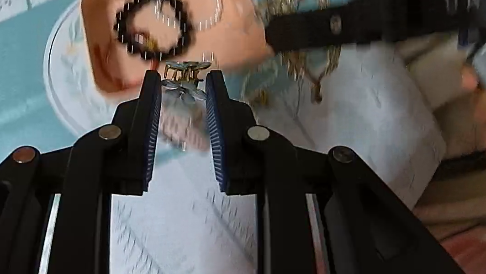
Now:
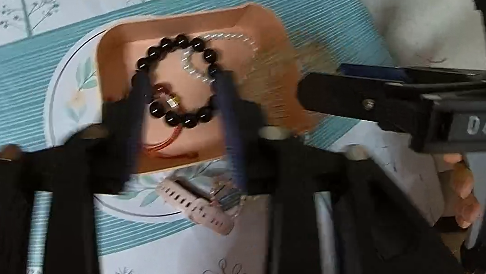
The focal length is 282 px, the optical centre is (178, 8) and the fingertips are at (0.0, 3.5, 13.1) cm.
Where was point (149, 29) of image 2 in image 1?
out of view
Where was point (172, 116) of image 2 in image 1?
[148, 54]
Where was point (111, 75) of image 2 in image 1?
[96, 28]
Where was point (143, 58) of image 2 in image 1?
[121, 11]
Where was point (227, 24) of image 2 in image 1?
out of view
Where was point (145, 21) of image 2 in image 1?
out of view
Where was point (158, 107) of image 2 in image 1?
[135, 48]
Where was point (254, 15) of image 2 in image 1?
out of view
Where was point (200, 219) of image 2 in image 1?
[184, 140]
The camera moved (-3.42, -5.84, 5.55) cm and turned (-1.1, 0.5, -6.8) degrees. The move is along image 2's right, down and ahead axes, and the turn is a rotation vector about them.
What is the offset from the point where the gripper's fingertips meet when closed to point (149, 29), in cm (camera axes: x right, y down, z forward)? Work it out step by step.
Match in image 1: out of view, so can't triangulate
Depth ≈ 26.1 cm
Right of the camera = (x - centre x) × depth / focal length = (149 - 178) × 26.1 / 282 = -2.7 cm
Down from the camera = (y - centre y) × depth / focal length = (29 - 8) × 26.1 / 282 = 1.9 cm
Offset = (right, down, depth) - fingertips = (-2.7, 1.9, 26.1) - (0.0, 3.5, 13.1) = (-2.7, -1.6, 13.0) cm
Between the fingers? no
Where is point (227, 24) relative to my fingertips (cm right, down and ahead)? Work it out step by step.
Match in image 1: out of view, so can't triangulate
Depth ≈ 29.3 cm
Right of the camera = (x - centre x) × depth / focal length = (227 - 178) × 29.3 / 282 = 5.1 cm
Down from the camera = (y - centre y) × depth / focal length = (24 - 8) × 29.3 / 282 = 1.7 cm
Offset = (right, down, depth) - fingertips = (5.1, 1.7, 29.3) - (0.0, 3.5, 13.1) = (5.1, -1.8, 16.2) cm
Between the fingers? no
